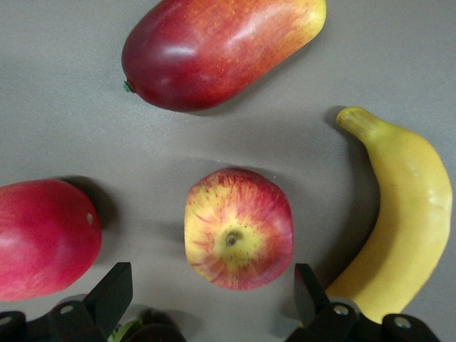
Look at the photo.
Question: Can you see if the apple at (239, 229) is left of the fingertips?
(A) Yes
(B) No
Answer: B

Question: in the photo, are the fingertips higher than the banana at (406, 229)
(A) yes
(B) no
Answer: B

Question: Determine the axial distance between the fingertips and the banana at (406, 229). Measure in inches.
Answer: 0.6 inches

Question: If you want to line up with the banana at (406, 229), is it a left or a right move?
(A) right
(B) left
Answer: A

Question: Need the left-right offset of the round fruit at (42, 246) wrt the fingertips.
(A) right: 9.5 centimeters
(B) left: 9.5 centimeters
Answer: B

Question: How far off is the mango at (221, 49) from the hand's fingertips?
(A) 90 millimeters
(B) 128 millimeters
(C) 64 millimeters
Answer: B

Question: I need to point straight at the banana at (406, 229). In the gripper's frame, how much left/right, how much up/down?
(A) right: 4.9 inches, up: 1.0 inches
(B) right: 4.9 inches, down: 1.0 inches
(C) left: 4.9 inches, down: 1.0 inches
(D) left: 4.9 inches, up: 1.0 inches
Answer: A

